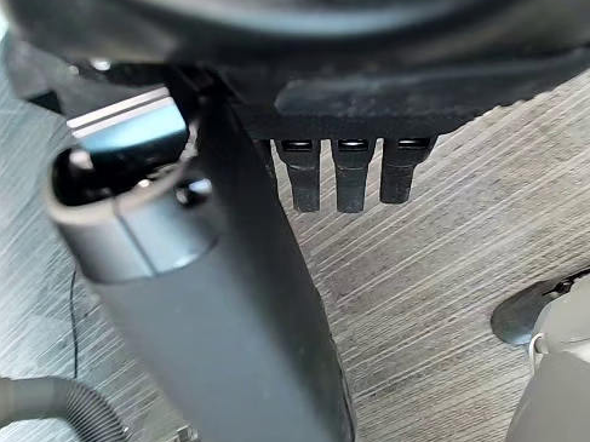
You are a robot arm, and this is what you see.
Seen from the camera, pixel column 305, row 423 lies at a depth of 3.1 inches.
From the lens, pixel column 427, row 294 is about 24.3 inches away.
From the lens, pixel column 280, row 285 is about 2.7 inches away.
The camera sees pixel column 496, row 343 at a depth of 21.9 inches.
